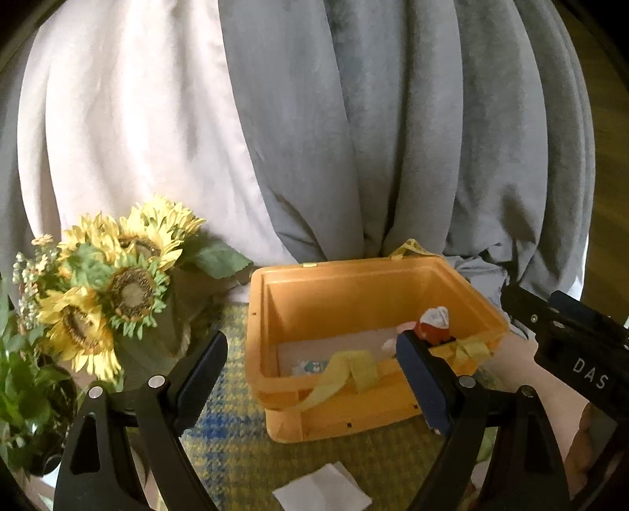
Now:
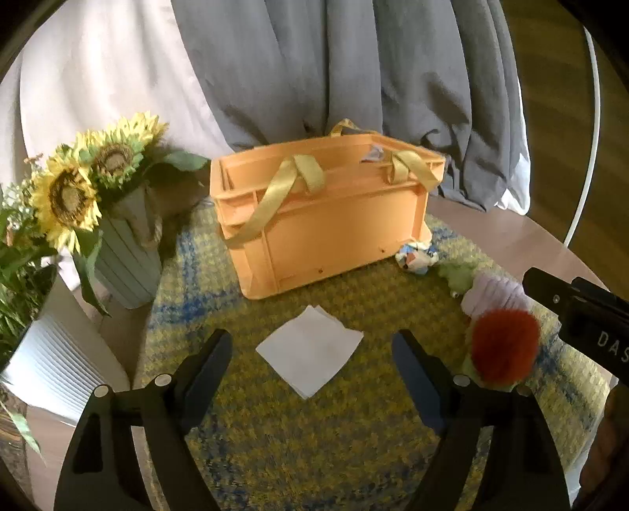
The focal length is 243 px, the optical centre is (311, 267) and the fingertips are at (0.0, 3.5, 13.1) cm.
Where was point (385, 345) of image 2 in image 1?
[388, 505]
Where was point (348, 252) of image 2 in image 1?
[380, 409]
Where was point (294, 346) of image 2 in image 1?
[308, 497]
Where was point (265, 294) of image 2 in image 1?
[291, 440]
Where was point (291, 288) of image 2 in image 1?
[316, 439]
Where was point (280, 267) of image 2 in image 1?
[310, 418]
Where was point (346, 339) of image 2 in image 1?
[355, 501]
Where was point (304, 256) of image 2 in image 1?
[336, 412]
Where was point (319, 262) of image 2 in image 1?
[349, 416]
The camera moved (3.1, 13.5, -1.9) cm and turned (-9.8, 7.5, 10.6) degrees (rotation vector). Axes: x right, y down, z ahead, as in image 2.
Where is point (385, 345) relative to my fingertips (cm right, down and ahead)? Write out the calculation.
Same point in image 1: (388, 505)
Lens distortion: too large to triangulate
Estimated depth: about 23.0 cm
Right of the camera: about 7.6 cm
Down from the camera: about 7.9 cm
From the fingertips = (right, down, depth) - fingertips = (7.6, 7.9, 23.0) - (0.0, 3.5, 13.1) = (7.6, 4.4, 9.9) cm
Between the fingers? no
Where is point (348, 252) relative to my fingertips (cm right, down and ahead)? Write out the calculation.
Same point in image 1: (380, 409)
Lens distortion: too large to triangulate
Estimated depth: about 30.9 cm
Right of the camera = (x - centre x) * depth / focal length = (348 - 311) * 30.9 / 243 = 4.7 cm
Down from the camera = (y - centre y) * depth / focal length = (252 - 267) * 30.9 / 243 = -1.9 cm
From the fingertips = (right, down, depth) - fingertips = (4.7, -1.9, 30.9) - (0.0, 3.5, 13.1) = (4.7, -5.4, 17.8) cm
Between the fingers? no
